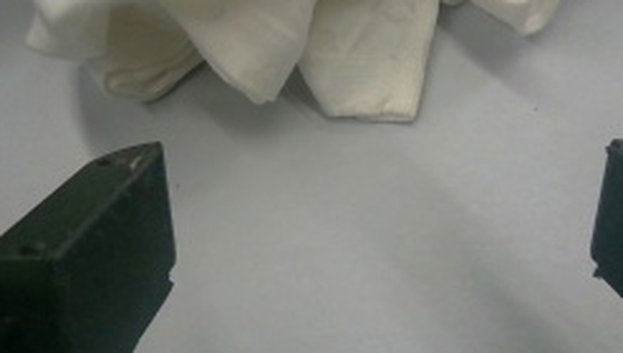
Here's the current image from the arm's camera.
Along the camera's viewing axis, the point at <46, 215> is 8.1 cm out.
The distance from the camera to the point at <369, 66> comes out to 19.1 cm.
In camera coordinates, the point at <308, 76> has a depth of 19.5 cm.
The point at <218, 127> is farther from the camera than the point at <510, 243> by 6.8 cm.
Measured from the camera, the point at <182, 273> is 18.6 cm away.
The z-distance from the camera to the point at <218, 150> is 21.0 cm.
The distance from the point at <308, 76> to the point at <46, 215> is 12.7 cm.
